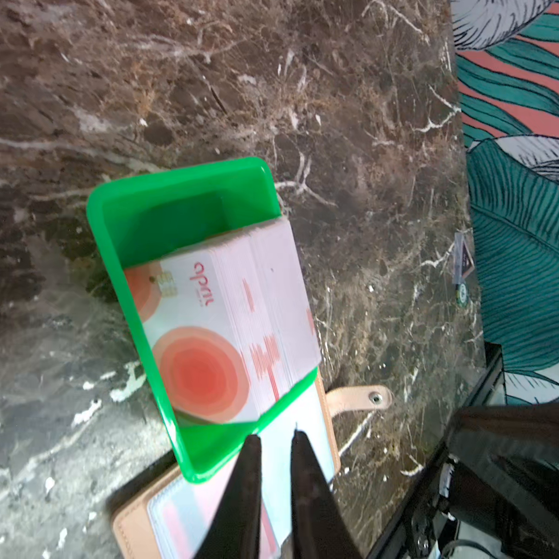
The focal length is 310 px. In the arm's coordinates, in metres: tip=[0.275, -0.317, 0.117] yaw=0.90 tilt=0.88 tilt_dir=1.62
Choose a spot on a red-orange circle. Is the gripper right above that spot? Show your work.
Red-orange circle: at (200, 364)
Going straight down, the gripper lands at: (149, 382)
Gap right in the image ≈ 0.012 m
Gap up in the image ≈ 0.012 m
Image right, in the arm's axes = (cos(yaw), sin(yaw)) = (cos(0.90), sin(0.90)) = (0.622, 0.783)
Image up, in the arm's axes = (-sin(yaw), cos(yaw)) = (-0.783, 0.622)
Move = gap right * image right + gap up * image up = 0.012 * (0.622, 0.783) + 0.012 * (-0.783, 0.622) = (-0.002, 0.017) m
New position = tip + move = (0.275, -0.317) + (-0.002, 0.017) = (0.273, -0.300) m
Length of the move = sqrt((-0.002)^2 + 0.017^2) = 0.017 m
Lined up (within 0.02 m)? 0.017 < 0.02, so yes
